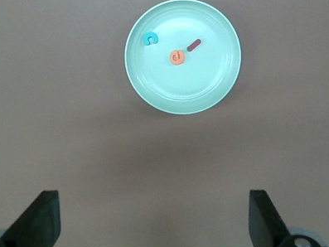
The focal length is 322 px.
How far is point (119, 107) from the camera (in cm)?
58.2
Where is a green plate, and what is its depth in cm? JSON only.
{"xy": [156, 93], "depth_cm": 56.8}
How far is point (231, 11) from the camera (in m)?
0.561
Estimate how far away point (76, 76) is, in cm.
57.0
